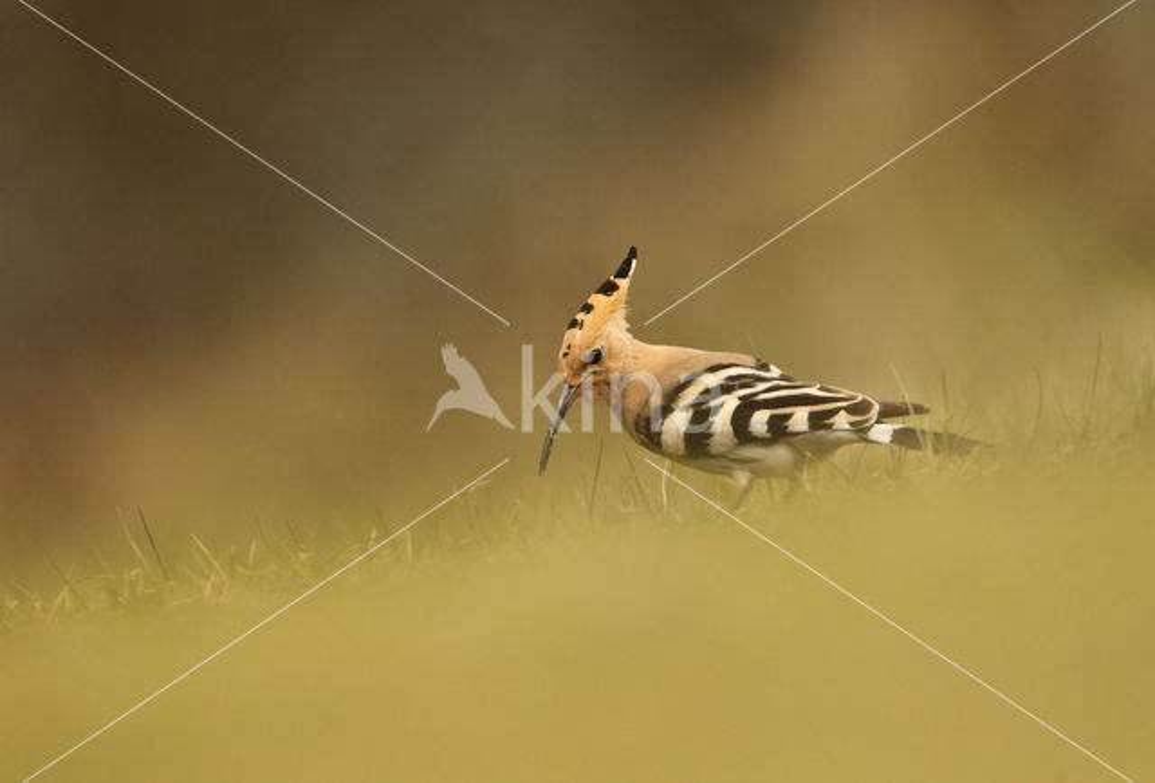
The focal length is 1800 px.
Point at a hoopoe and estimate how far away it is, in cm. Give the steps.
Position in the image: (719, 399)
Edge pixels: (560, 356), (968, 450)
Apparent span = √((968 − 560)² + (450 − 356)²) = 419 px
Real span ≈ 24.0 cm
Depth = focal length × real span ÷ apparent span = 1800 × 24.0 ÷ 419 = 103.1 cm
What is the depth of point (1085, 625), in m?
0.795
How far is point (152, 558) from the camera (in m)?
1.086
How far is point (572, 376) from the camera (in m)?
1.065
